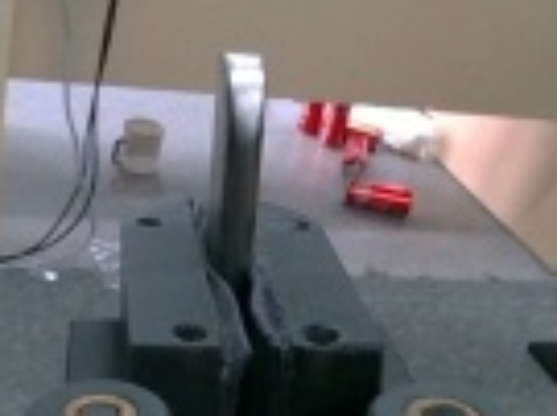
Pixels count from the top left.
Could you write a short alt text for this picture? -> A dark gripper holds a shiny metal object upright, with a mug and red cans on a table behind it.
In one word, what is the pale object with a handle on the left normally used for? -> Drinking
Can you measure the slim metal utensil at (x=241, y=146) to the point at (x=480, y=6)? -> Around 1.5 m
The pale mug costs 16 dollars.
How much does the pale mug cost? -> 16 dollars
Which is farther out, the slim metal utensil at (x=241, y=146) or the point at (x=431, y=125)? -> The point at (x=431, y=125)
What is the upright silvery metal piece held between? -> The dark gripper jaws
